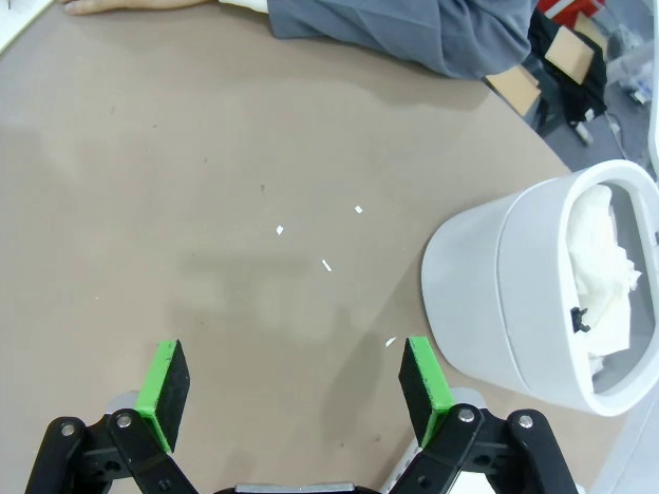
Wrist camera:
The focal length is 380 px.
<question>Estimate the camera's range to the surface at (88, 273).
a: 21.8 cm b: 43.2 cm</question>
<answer>a: 21.8 cm</answer>
<question>Distance of the surface at (532, 462) from the lens?
a: 7.4 cm b: 13.2 cm</question>
<answer>a: 7.4 cm</answer>
<question>Is the surface at (417, 310) farther from the camera than the surface at (155, 238)?
a: No b: Yes</question>
<answer>b: Yes</answer>
<question>What's the depth of the surface at (287, 61) in this frame?
a: 26.6 cm b: 13.4 cm</question>
<answer>a: 26.6 cm</answer>
<question>Estimate the distance from the camera to the surface at (286, 411).
a: 48.1 cm b: 23.9 cm</question>
<answer>b: 23.9 cm</answer>
<question>Is the gap between the camera and the surface at (37, 113) smaller than 15 cm?
a: No b: Yes</question>
<answer>a: No</answer>
